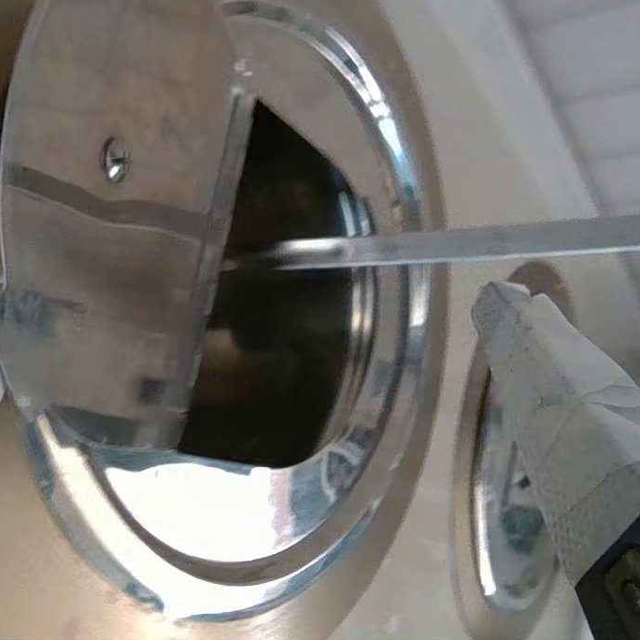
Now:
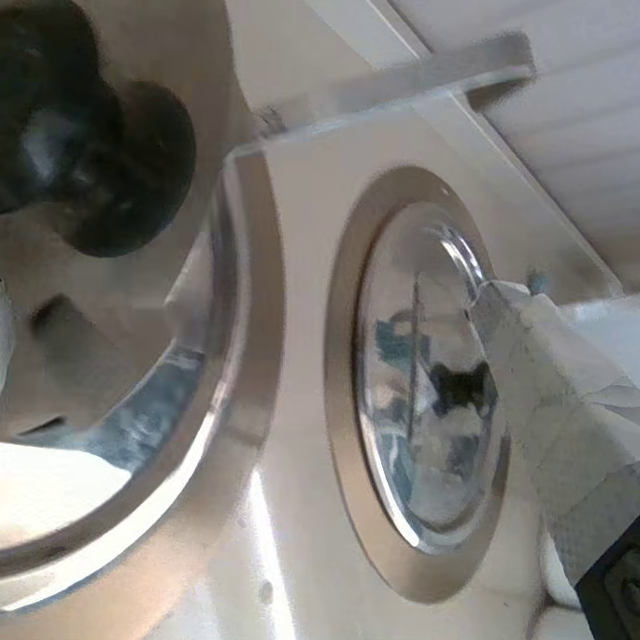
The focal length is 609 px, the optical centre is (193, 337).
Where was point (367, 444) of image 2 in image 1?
[476, 511]
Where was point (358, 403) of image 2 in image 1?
[474, 480]
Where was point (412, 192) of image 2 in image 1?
[536, 286]
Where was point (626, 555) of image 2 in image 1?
on the gripper
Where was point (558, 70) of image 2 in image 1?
out of view
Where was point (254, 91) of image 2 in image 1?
[444, 192]
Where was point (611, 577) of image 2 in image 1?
on the gripper
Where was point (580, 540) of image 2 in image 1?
on the gripper
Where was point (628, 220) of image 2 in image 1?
out of view
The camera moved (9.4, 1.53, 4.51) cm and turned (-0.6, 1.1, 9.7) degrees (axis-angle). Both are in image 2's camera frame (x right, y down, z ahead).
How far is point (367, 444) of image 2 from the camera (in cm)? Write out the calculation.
In image 1: (476, 511)
Lens distortion: small
Without the rotation = (476, 511) rotated by (0.6, -1.1, -9.7) degrees = (486, 454)
Disparity in x = 486 - 367 = 119 px
Pixels from centre = 486 - 193 = 293 px
Depth = (focal length × move right - pixels from centre × move ahead) / disparity = (609 × 9.4 - 293 × 4.51) / 119 = (5724.6 - 1321.43) / 119 = 4403.17 / 119 = 37.0 cm
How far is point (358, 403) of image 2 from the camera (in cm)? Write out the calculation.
In image 1: (474, 480)
Lens distortion: small
Without the rotation = (474, 480) rotated by (0.6, -1.1, -9.7) degrees = (479, 424)
Disparity in x = 479 - 358 = 121 px
Pixels from centre = 479 - 193 = 286 px
Depth = (focal length × move right - pixels from centre × move ahead) / disparity = (609 × 9.4 - 286 × 4.51) / 121 = (5724.6 - 1289.86) / 121 = 4434.74 / 121 = 36.7 cm
